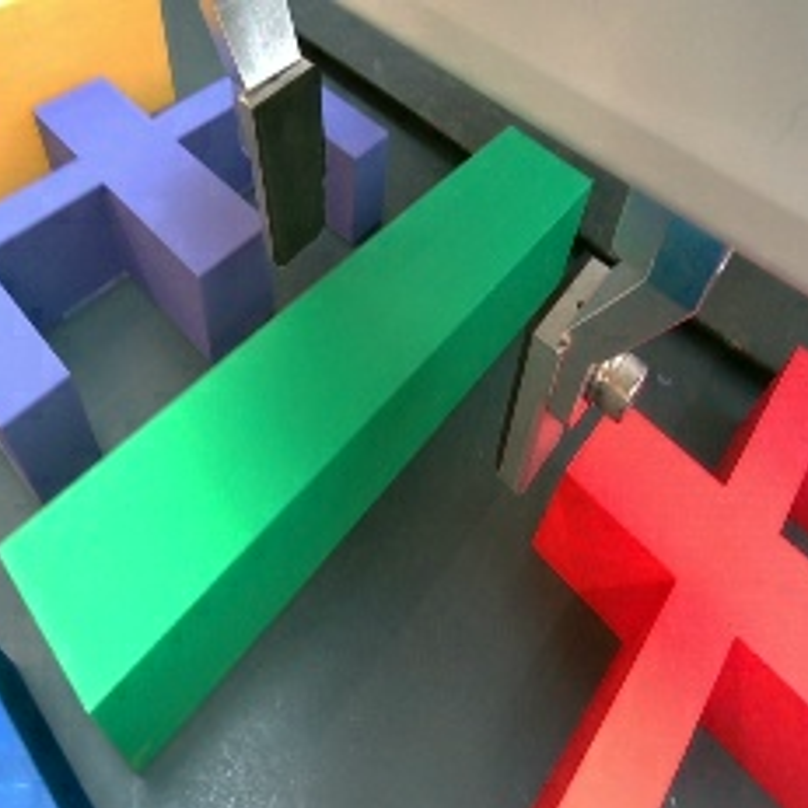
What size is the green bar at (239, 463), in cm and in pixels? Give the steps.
Actual size ~ 19.4 cm
Edge pixels: (63, 669), (519, 138)
Size in pixels = sqrt((519 - 63)**2 + (669 - 138)**2) = 700 px
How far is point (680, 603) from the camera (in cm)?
12.9
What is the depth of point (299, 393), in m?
0.141
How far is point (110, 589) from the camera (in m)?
0.113
